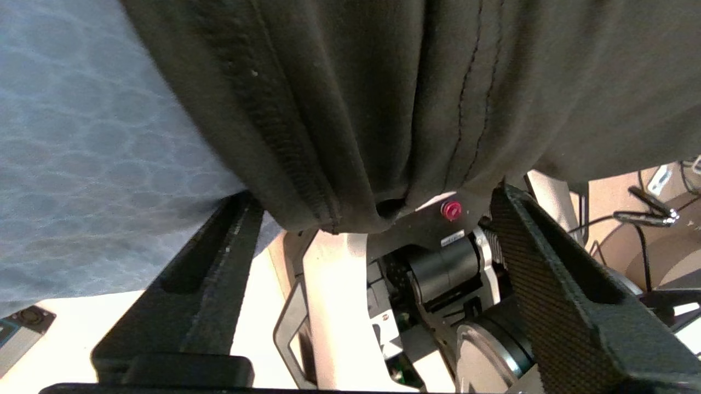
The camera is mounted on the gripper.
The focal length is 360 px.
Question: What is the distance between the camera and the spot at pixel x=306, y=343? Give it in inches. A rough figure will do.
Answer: ~20 in.

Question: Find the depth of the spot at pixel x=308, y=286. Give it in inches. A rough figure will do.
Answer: ~18 in.

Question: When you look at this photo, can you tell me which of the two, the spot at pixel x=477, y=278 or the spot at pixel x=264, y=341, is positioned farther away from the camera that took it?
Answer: The spot at pixel x=264, y=341.

